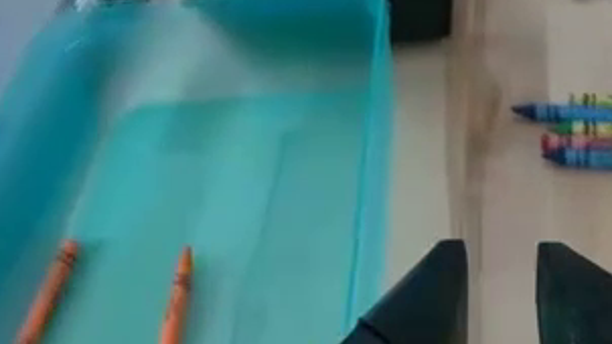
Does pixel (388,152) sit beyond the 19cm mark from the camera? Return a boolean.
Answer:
True
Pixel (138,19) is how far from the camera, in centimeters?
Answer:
37.3
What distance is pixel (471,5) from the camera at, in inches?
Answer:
15.4
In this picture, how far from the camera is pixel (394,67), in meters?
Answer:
0.378
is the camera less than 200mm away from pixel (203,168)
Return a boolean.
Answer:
False
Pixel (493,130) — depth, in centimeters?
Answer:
33.0
